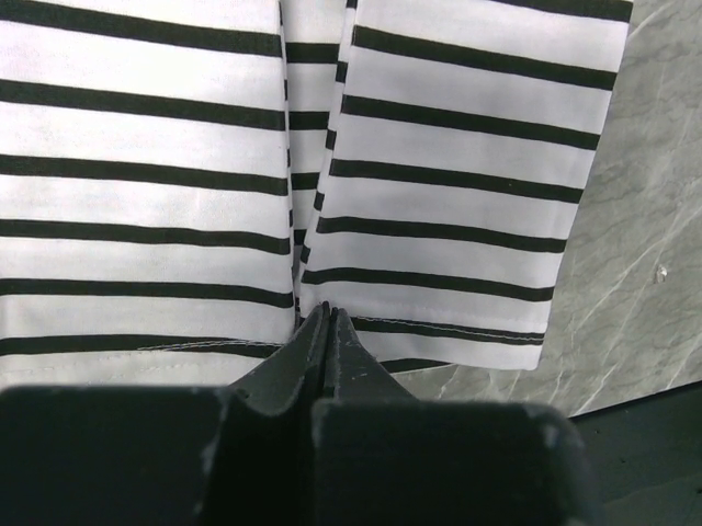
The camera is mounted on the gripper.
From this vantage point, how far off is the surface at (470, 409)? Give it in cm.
3.3cm.

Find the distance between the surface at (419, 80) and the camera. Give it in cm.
12.8cm.

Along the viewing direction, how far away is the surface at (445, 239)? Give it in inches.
5.9in.

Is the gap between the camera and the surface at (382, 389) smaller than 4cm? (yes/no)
No.

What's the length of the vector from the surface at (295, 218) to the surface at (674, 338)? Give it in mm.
196mm.

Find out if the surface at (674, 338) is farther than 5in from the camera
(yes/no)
Yes.

